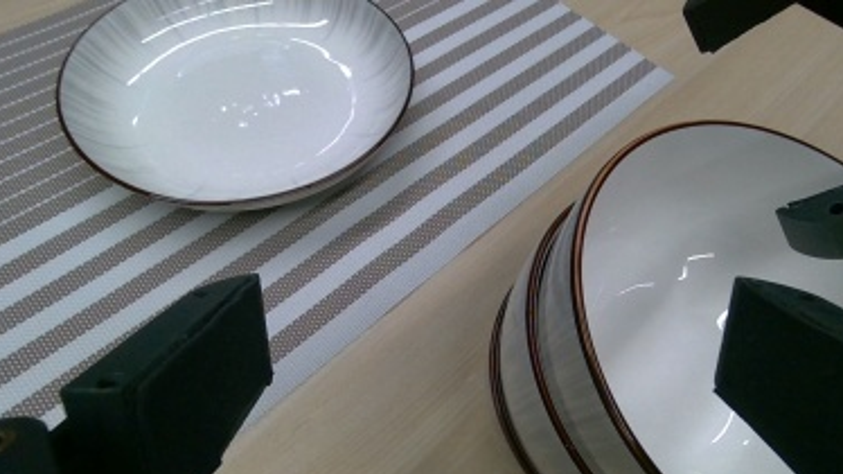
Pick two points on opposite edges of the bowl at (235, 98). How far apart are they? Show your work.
Physical span ≈ 17.1 cm
Edges: (59, 104), (406, 104)
Span in the image = 406 - 59 = 347 px
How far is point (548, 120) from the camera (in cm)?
30.7
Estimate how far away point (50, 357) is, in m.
0.209
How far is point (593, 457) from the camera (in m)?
0.108
